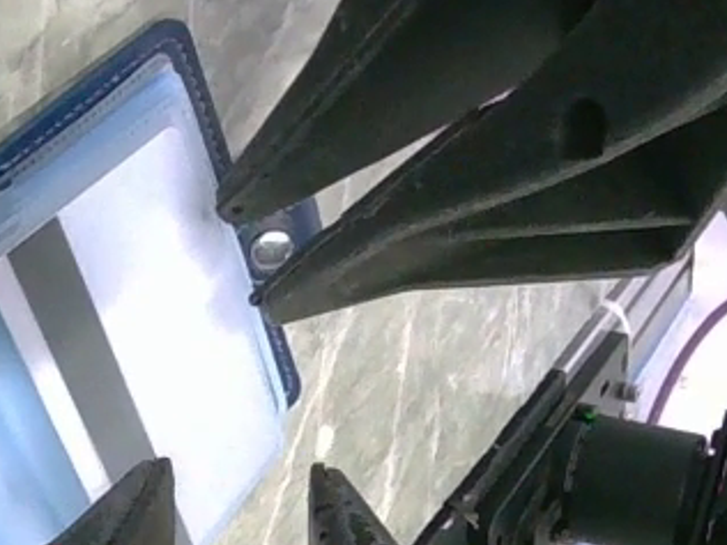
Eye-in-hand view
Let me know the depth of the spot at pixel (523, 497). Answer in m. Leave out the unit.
0.430
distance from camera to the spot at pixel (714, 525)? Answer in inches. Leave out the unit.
16.7
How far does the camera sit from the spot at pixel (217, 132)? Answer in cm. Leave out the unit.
22.1
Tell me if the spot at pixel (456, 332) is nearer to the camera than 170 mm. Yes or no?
no
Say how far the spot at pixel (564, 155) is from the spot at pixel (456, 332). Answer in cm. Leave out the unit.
22.3
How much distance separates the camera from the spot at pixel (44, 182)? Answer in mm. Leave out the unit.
172
